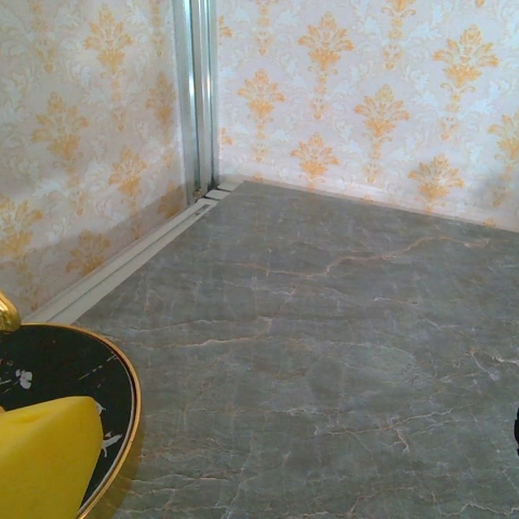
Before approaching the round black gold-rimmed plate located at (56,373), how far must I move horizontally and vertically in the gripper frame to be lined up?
left: 5.2 in, down: 3.2 in
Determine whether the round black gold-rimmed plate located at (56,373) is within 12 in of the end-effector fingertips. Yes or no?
yes
